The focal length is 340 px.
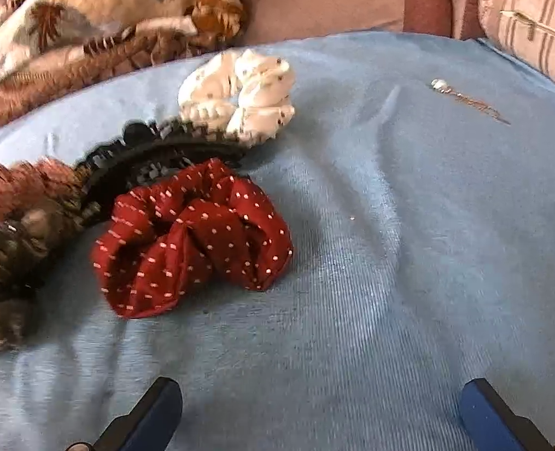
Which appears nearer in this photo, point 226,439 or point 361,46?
point 226,439

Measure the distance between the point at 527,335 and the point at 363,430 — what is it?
0.277 ft

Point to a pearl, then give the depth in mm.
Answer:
[468, 98], 274 mm

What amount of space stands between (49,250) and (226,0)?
426mm

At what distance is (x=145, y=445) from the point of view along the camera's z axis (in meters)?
0.074

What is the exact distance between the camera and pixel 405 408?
100 mm

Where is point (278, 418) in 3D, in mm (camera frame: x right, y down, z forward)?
(-1, 67, 104)

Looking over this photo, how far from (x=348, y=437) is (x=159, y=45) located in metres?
0.530

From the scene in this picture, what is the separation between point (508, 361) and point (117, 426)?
143 millimetres

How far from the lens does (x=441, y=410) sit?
9.6cm

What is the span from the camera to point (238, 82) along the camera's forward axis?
22.2cm

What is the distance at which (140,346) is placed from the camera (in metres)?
0.132

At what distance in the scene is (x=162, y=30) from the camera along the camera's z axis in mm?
425

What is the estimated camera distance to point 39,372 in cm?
12.5

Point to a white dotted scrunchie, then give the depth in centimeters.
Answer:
[239, 91], 22.5 centimeters

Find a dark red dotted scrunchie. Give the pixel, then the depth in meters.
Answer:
(190,239), 0.129 meters

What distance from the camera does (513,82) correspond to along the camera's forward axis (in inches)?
12.59

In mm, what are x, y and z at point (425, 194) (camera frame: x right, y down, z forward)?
(83, -20, 178)

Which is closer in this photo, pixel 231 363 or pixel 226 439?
pixel 226 439
